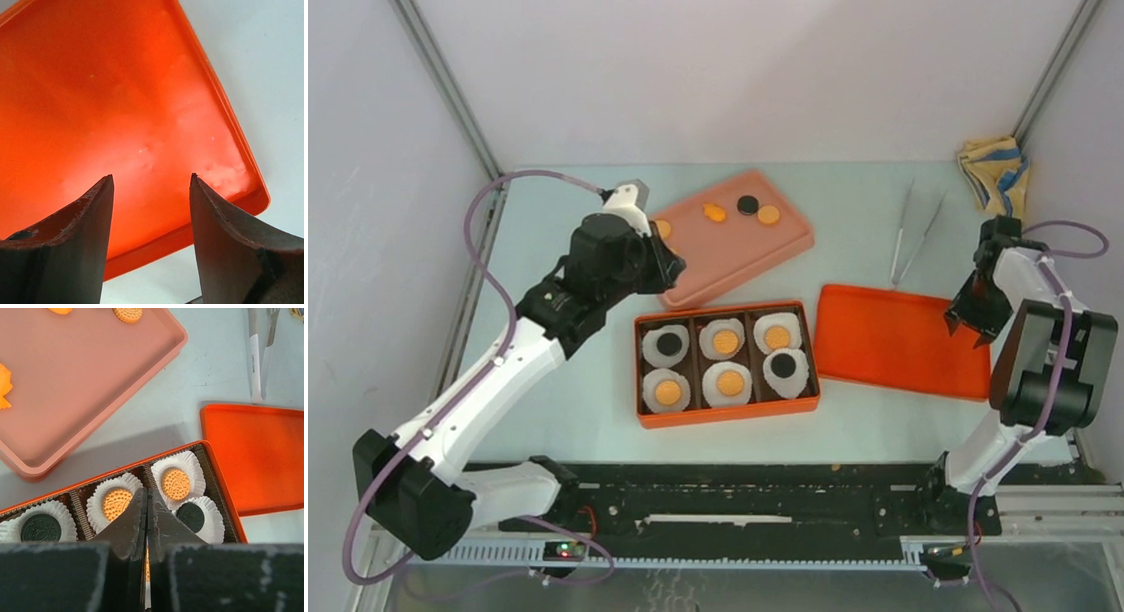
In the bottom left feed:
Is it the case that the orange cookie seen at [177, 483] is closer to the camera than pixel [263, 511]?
Yes.
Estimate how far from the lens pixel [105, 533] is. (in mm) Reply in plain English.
Looking through the camera, pixel [105, 533] is about 87 millimeters away.
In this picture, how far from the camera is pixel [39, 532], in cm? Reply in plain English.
In camera coordinates, pixel [39, 532] has a depth of 32.6 centimeters.
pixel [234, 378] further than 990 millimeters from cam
No.
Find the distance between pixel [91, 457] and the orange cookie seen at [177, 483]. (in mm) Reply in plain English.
A straight line from pixel [91, 457] to the orange cookie seen at [177, 483] would be 134 millimeters long.
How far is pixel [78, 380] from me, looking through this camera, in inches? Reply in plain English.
Pixel [78, 380] sits 15.3 inches from the camera.
